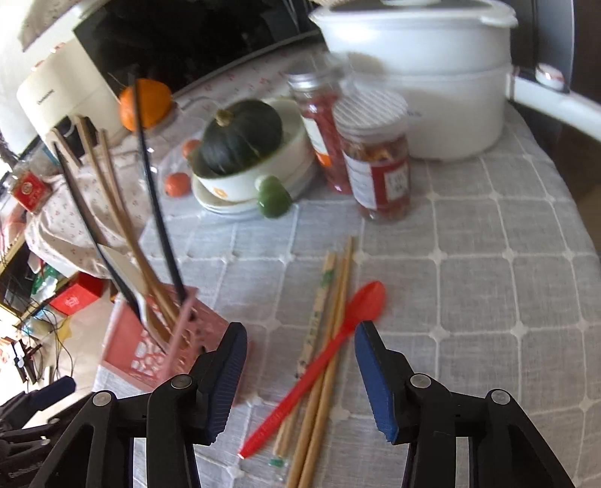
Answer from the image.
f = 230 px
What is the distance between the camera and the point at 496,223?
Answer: 218 millimeters
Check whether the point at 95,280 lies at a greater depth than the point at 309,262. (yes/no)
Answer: yes
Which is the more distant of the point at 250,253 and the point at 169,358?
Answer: the point at 250,253
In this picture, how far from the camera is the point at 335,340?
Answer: 211 millimeters
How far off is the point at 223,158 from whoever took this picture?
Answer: 272 millimeters
